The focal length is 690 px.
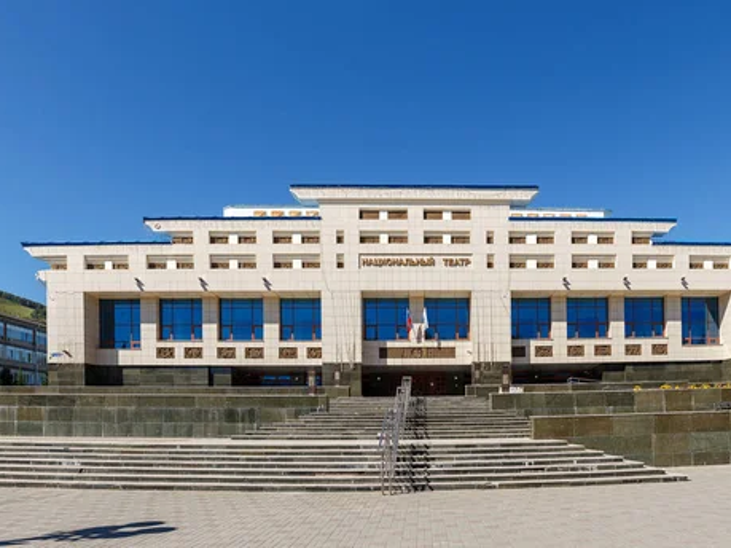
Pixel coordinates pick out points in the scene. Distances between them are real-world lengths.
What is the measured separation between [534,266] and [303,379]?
50.7 ft

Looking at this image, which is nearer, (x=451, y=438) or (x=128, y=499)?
(x=128, y=499)

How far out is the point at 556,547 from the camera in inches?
414

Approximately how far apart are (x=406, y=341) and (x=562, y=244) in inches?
433

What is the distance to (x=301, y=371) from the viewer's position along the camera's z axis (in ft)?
137

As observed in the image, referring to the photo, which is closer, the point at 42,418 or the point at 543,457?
the point at 543,457

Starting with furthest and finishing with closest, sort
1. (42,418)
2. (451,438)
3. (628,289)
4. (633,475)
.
(628,289), (42,418), (451,438), (633,475)

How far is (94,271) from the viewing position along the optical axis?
41017 mm

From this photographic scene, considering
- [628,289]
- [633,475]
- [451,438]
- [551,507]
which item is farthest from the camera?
[628,289]

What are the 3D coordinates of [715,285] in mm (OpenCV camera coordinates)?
(21177, 723, 40331)

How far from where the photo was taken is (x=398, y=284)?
39518 millimetres

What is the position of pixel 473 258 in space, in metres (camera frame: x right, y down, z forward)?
(6.33, -0.88, 39.78)

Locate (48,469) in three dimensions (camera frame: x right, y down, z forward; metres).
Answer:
(-8.20, 5.06, 18.37)

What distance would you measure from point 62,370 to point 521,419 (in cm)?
2878

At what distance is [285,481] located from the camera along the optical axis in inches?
663

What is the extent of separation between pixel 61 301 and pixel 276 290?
492 inches

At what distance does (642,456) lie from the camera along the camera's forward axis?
19.0 metres

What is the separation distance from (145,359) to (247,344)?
610cm

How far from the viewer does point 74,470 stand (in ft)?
59.6

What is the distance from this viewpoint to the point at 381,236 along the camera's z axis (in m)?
40.4

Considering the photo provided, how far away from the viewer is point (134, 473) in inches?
697

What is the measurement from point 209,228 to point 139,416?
61.3 feet

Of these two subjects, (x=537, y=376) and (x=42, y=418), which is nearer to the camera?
(x=42, y=418)
